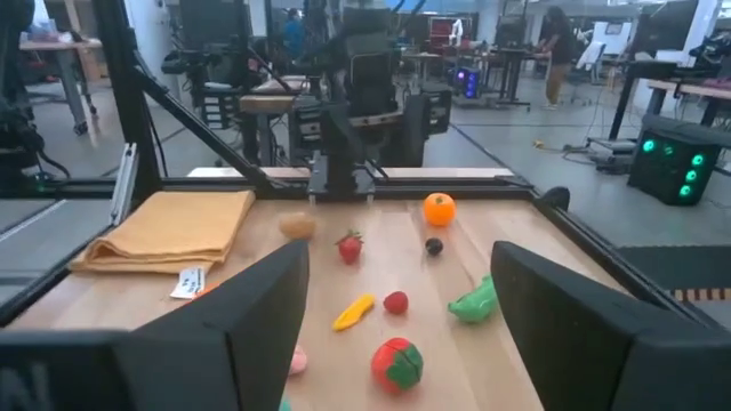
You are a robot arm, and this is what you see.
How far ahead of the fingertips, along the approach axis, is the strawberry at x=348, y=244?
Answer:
Close to 0.356 metres.
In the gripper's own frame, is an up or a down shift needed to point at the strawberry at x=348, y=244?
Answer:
Shift down.
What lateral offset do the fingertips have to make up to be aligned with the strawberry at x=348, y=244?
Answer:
Roughly 0.032 metres left for the strawberry at x=348, y=244.
